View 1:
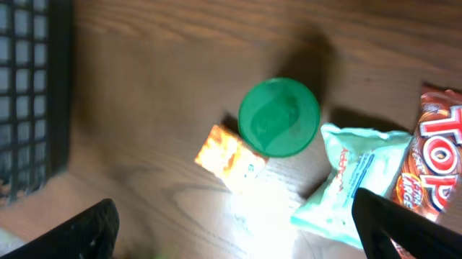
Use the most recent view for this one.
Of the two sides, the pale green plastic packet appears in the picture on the right.
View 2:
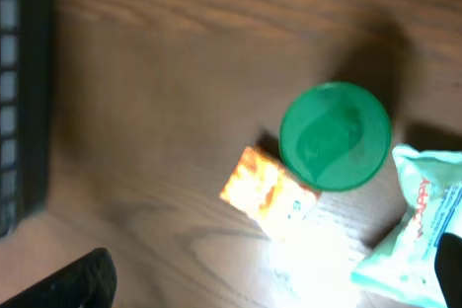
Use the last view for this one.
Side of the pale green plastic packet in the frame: right.
